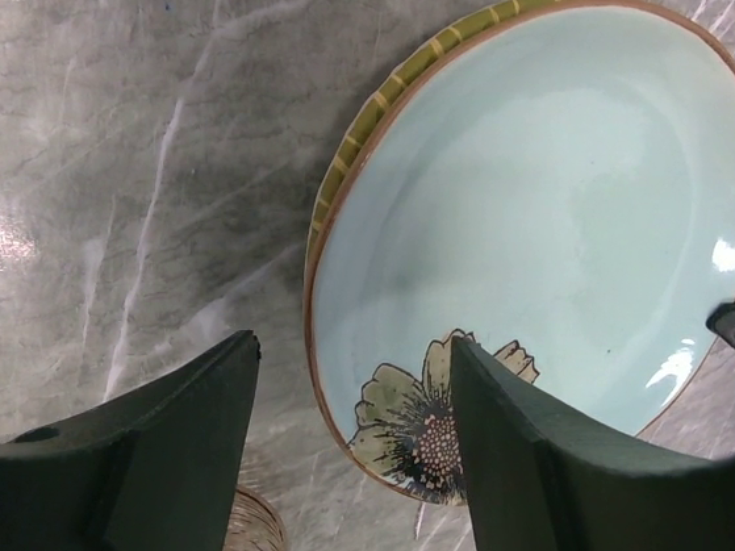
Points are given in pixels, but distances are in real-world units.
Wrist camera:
As the crow flies, point column 88, row 447 to point column 710, row 103 is 21.9 cm.
Along the camera's viewing axis, point column 480, row 466 is 10.6 cm out.
Point column 176, row 119 is at a depth of 15.4 cm.
Looking at point column 88, row 447 and point column 710, row 103, the one further back is point column 710, row 103.
Depth comparison of point column 158, row 437 and point column 342, row 234: the farther is point column 342, row 234.
